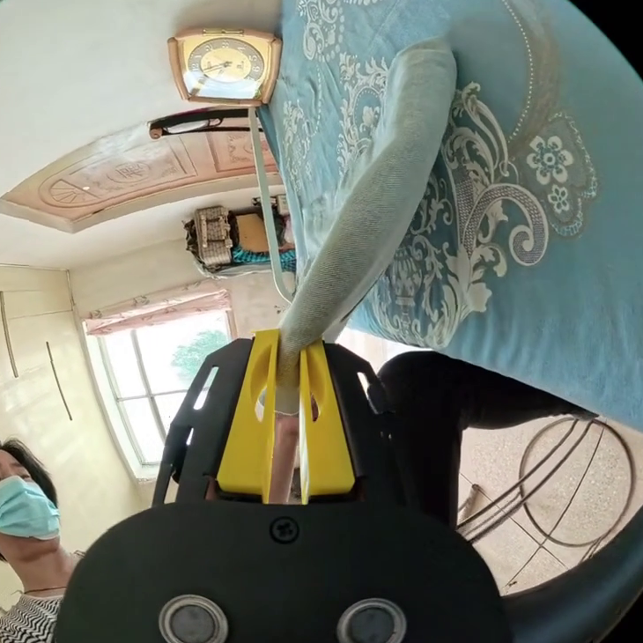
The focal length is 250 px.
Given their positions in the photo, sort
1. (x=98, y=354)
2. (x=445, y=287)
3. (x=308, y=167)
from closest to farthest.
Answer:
(x=445, y=287), (x=308, y=167), (x=98, y=354)

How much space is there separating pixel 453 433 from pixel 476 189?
0.846ft

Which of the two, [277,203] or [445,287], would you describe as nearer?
[445,287]

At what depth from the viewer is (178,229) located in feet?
6.857

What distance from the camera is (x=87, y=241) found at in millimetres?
1544

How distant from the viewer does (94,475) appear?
1.819 metres

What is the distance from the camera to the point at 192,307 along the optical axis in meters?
2.450

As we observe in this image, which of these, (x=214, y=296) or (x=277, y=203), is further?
(x=214, y=296)

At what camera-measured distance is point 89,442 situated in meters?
1.934

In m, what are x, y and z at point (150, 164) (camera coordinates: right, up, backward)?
(-0.946, 0.949, -1.048)

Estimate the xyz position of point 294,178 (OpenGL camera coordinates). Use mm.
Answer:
(-66, 415, -650)

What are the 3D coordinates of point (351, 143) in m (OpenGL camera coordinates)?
(0.054, 0.277, -0.333)

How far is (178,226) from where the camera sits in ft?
6.651

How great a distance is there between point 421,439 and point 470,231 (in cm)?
21.9

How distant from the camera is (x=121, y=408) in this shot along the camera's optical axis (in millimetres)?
2625

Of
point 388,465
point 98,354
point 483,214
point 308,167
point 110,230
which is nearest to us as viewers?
point 388,465

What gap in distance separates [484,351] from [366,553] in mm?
196

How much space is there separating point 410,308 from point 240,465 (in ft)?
0.852

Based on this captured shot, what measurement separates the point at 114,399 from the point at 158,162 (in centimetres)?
323.7

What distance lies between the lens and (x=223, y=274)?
6.903 feet

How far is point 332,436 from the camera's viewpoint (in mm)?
71

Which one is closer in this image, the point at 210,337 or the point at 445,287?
the point at 445,287

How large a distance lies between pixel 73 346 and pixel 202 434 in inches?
141.18
